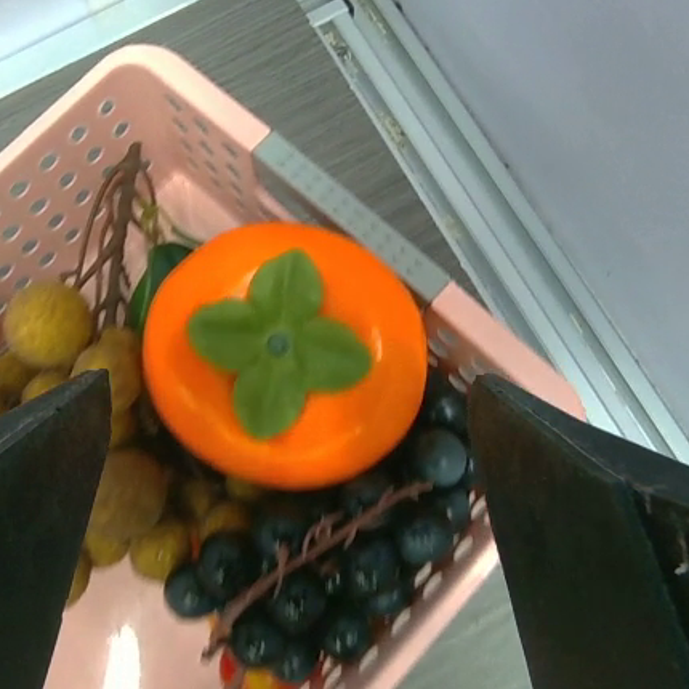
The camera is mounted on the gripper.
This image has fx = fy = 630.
After rotating this photo by 360 degrees, is the green leaf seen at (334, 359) to the right or left of the yellow fruit seen at (45, 324)? Right.
Switching this landscape shot to portrait by rotating it 90 degrees to the right, is the yellow fruit seen at (45, 324) below or above the green leaf? Above.
If you cut the picture in two and binned the half without the part of the pink basket seen at (228, 172), which half, left or right, did you bin? Right.
